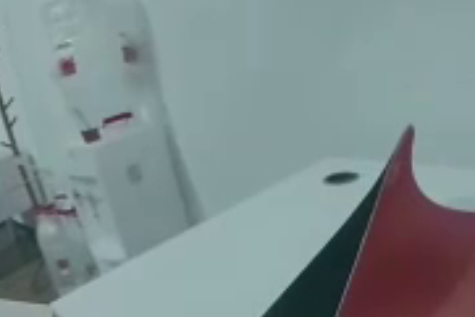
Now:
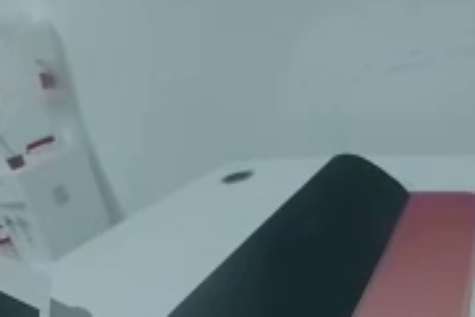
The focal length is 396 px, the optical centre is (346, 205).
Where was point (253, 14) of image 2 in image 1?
[365, 2]
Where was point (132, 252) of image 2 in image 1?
[233, 256]
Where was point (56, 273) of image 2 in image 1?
[141, 270]
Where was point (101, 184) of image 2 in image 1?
[175, 166]
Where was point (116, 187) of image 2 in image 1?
[193, 172]
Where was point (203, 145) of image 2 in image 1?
[292, 137]
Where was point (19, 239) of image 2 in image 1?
[86, 213]
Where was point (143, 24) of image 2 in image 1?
[239, 4]
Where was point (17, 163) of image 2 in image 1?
[91, 137]
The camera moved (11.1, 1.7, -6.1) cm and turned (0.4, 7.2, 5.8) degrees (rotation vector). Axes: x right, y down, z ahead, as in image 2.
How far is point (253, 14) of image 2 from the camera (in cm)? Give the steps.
Match in image 1: (365, 2)
Lens distortion: too large to triangulate
Depth by eye ≈ 84.1 cm
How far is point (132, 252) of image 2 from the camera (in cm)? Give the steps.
Match in image 1: (233, 256)
Lens distortion: too large to triangulate
Depth by eye ≈ 52.8 cm
